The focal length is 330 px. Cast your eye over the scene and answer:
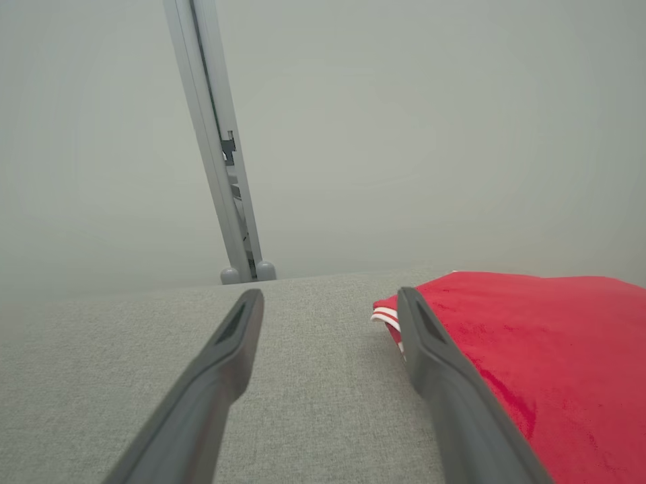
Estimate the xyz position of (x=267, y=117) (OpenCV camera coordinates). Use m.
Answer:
(-0.098, -0.216, 0.595)

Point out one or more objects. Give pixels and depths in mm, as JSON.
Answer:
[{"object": "garment", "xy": [573, 363], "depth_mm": 176}]

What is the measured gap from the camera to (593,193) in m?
0.669

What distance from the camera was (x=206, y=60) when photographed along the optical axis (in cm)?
56.0

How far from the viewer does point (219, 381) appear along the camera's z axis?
0.243ft

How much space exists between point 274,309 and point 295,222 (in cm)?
35.5

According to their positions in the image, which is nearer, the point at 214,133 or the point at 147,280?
the point at 214,133

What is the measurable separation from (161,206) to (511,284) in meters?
0.600

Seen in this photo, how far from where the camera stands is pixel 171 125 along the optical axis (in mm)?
584

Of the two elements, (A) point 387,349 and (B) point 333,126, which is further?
(B) point 333,126

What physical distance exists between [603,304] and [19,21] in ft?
2.678

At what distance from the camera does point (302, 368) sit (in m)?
0.251

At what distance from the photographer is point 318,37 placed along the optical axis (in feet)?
1.808

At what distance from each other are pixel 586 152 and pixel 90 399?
83.8 cm

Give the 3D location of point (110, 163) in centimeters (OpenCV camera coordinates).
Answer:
(-38.0, -14.0, 59.8)

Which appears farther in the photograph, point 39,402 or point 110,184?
point 110,184

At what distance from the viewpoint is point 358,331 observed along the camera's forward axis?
28.8cm

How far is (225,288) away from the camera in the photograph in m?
0.401
